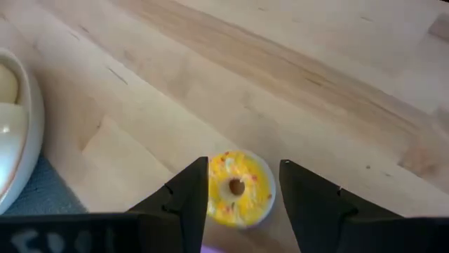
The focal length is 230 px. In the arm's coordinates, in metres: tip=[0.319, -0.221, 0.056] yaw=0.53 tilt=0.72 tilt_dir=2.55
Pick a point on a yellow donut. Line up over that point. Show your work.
Yellow donut: at (238, 189)
Going straight down, the gripper lands at: (264, 174)
Offset right in the image ≈ -0.019 m
Offset up in the image ≈ -0.009 m
Image right, in the arm's axes = (cos(yaw), sin(yaw)) = (cos(0.53), sin(0.53)) = (0.863, 0.506)
Image up, in the arm's axes = (-sin(yaw), cos(yaw)) = (-0.506, 0.863)
Move = offset right × image right + offset up × image up = -0.019 × (0.863, 0.506) + (-0.009) × (-0.506, 0.863) = (-0.012, -0.017) m
Target = tip + move = (0.319, -0.221) + (-0.012, -0.017) = (0.307, -0.238) m
Length of the move = √((-0.012)² + (-0.017)²) = 0.021 m
Lined up already (within 0.02 m)? 0.021 ≥ 0.02, so no
